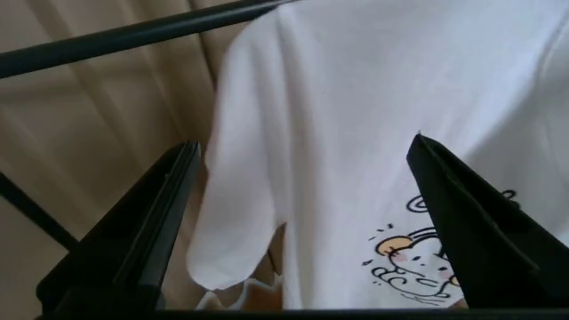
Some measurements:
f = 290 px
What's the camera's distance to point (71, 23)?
44.5cm
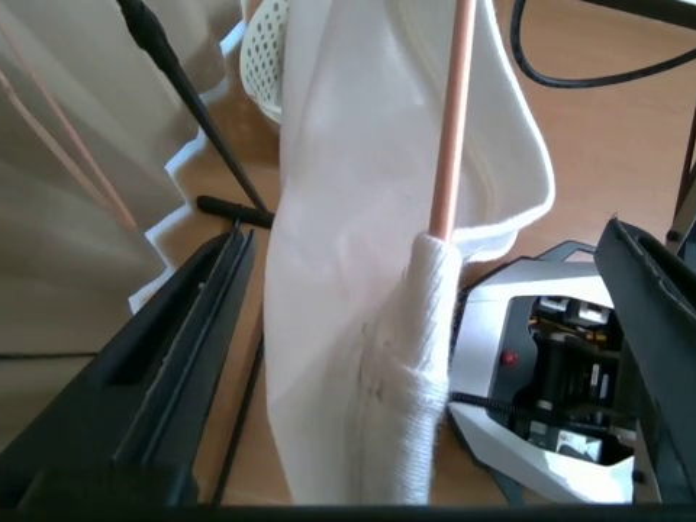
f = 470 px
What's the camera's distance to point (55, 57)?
76.9cm
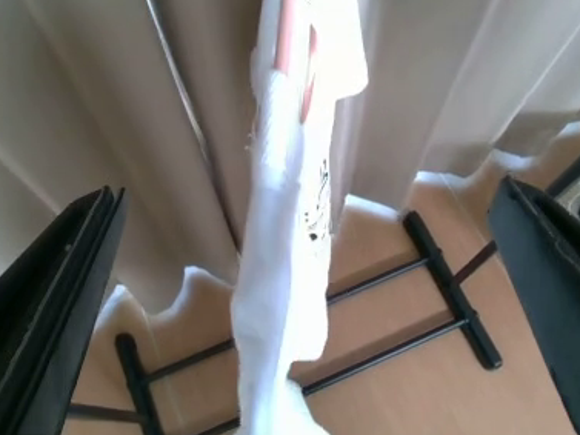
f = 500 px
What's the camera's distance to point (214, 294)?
121.1cm
